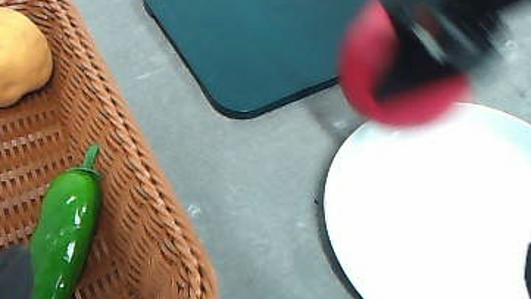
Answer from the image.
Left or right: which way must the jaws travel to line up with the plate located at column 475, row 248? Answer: right
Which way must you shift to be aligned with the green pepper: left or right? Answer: left
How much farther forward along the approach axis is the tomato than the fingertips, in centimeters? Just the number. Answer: 28.6
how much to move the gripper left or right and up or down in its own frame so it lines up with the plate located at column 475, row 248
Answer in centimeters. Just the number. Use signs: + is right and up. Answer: +12.2, -16.5
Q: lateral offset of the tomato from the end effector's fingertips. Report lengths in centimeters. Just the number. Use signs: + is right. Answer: +4.9
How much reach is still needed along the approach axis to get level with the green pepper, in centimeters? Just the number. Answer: 20.5
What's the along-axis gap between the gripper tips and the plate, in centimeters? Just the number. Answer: 25.9
